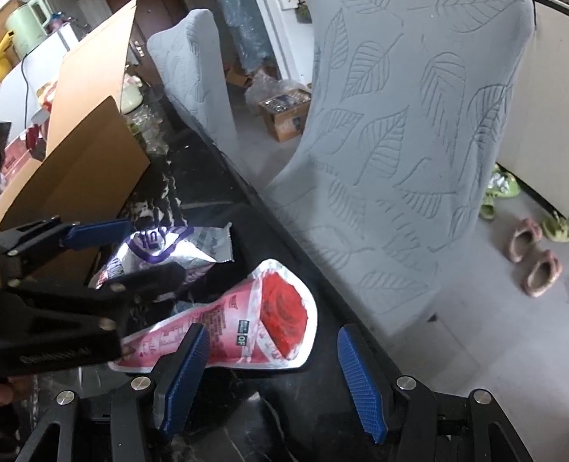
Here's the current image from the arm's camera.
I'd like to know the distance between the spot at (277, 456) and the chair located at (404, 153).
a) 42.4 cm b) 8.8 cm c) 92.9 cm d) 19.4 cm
a
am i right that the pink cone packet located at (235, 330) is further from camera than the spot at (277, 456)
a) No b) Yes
b
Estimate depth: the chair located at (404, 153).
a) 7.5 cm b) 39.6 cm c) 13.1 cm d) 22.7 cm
b
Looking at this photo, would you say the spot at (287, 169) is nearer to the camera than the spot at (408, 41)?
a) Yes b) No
b
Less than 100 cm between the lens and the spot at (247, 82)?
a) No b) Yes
a
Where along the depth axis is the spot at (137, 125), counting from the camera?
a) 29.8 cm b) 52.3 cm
b
